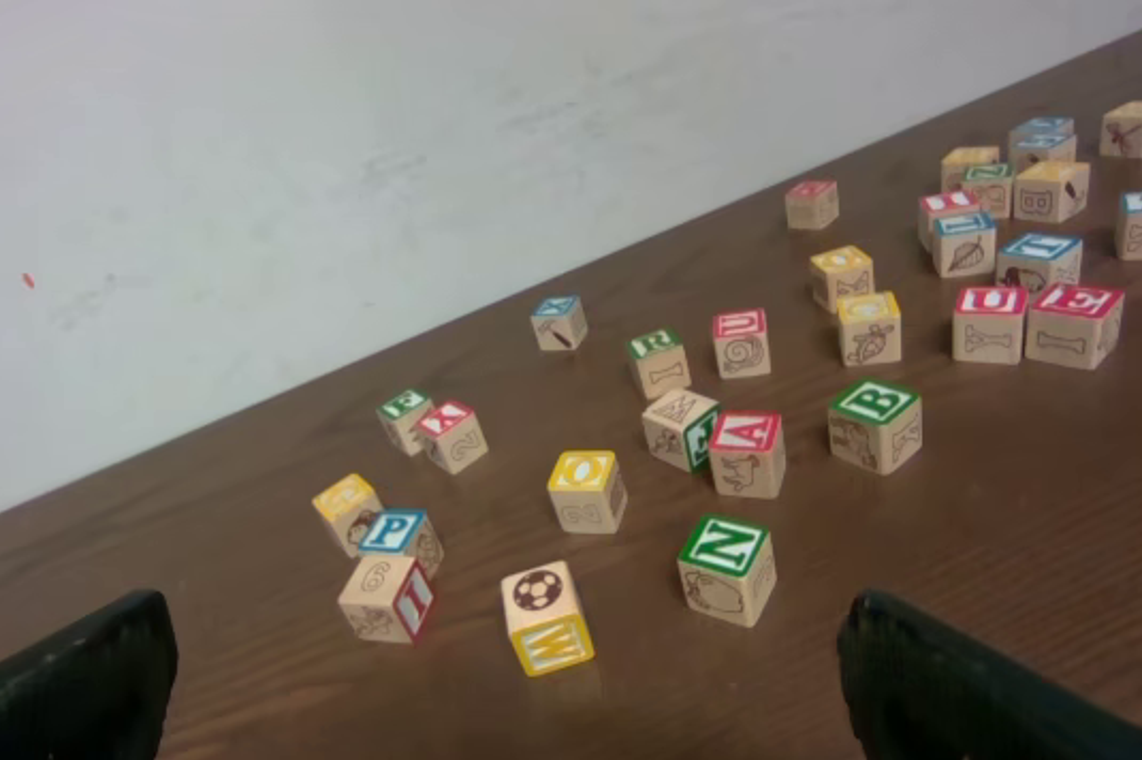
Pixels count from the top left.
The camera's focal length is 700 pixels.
Q: If a reach ended at the green-bordered cube @ (724, 562) instead of the block @ (545, 618), which way must the arm go to fix it, right or left?
1. left
2. right
A: 1
Q: Which direction, right or left in the image, do you nudge the block @ (545, 618) to move it farther from the green-bordered cube @ (724, 562)?
1. right
2. left
A: 2
Q: Trimming the image from the bottom edge upward, which of the red-faced cube @ (991, 308) or the block @ (545, 618) stays visible longer?
1. the red-faced cube
2. the block
A: 1
